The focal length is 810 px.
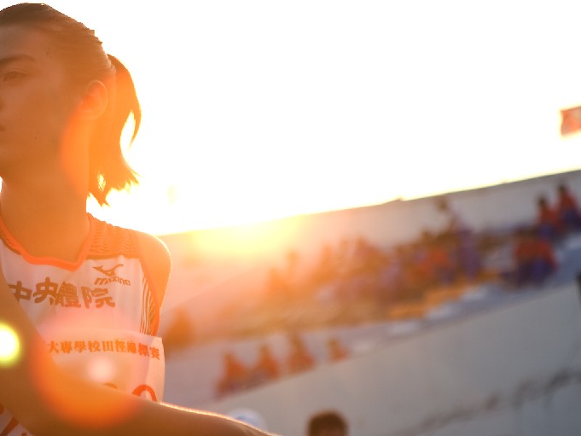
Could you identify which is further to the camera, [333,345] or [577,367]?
[333,345]

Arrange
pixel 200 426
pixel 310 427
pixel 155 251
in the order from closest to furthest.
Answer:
1. pixel 200 426
2. pixel 155 251
3. pixel 310 427

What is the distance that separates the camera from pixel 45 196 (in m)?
1.54

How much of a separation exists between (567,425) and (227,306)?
9.57m

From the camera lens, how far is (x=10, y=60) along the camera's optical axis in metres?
1.43

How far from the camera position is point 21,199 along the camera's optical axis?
59.7 inches

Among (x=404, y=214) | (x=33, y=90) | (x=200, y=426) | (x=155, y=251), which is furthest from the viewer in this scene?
(x=404, y=214)

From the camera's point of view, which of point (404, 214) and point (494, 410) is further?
point (404, 214)

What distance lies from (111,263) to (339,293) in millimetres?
13896

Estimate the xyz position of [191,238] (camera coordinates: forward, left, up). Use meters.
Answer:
(21.67, 2.64, -0.55)

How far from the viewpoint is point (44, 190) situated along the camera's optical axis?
154 centimetres

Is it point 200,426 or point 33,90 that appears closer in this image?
point 200,426

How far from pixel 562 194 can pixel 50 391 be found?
14.3 meters

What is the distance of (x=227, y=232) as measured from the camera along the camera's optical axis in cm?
2141

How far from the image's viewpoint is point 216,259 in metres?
21.2

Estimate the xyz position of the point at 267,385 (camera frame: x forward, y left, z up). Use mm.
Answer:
(13003, 368, -2672)

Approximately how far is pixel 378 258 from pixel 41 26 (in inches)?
594

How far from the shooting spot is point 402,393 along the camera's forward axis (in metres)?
12.5

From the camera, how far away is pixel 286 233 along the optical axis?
1994 centimetres

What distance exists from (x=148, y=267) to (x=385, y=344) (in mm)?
11396

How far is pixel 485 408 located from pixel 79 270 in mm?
11339

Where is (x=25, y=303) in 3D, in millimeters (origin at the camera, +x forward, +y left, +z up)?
(1432, 469, -151)

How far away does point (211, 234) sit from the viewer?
21543 millimetres
